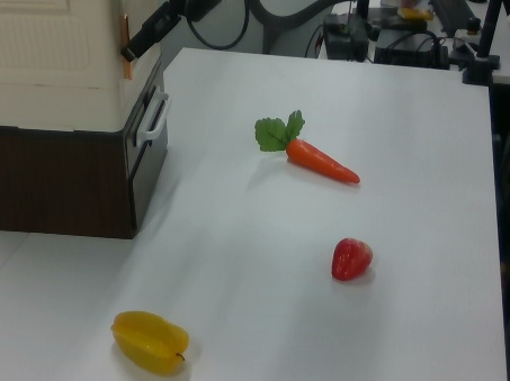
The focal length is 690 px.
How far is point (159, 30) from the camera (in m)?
0.980
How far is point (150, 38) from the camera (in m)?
0.995
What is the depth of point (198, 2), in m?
0.975
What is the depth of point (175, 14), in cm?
98.8
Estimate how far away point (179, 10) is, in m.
0.984
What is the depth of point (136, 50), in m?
1.041
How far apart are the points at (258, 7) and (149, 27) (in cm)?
18.7
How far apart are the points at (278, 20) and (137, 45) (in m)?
0.246
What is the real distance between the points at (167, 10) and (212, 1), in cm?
6.6
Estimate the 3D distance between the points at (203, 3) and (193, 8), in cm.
1.6
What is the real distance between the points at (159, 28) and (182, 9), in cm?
4.4
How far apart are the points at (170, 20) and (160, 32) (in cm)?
2.7
